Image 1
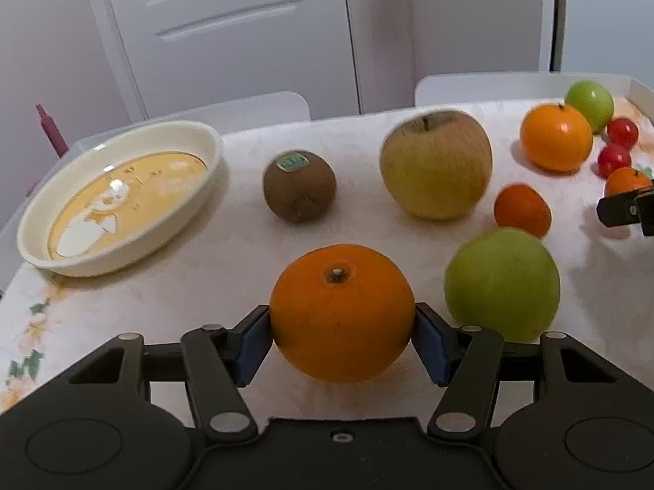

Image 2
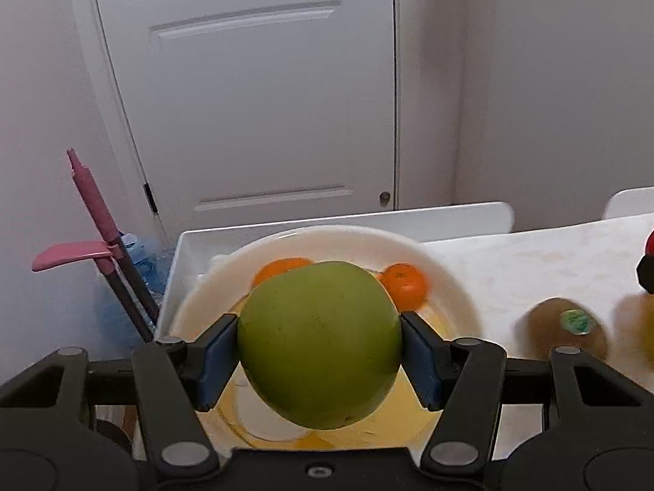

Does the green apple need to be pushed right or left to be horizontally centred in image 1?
Left.

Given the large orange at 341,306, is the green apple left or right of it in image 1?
Right.

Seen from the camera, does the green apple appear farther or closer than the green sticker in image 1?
Closer.

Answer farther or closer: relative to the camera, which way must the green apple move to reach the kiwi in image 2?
Farther.

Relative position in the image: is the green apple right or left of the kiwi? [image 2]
Left.

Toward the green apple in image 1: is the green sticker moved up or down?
Down.

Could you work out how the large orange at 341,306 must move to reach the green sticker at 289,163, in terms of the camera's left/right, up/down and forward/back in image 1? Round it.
Left: 1 inch, up: 3 inches and forward: 5 inches.

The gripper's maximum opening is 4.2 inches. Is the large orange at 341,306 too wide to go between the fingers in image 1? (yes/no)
No.

